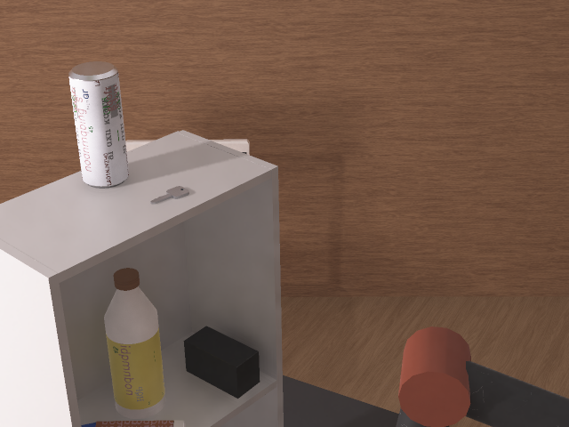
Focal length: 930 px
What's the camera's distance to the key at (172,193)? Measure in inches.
about 40.5 inches
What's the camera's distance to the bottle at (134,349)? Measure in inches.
about 44.0 inches
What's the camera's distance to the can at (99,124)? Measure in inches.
about 39.7 inches
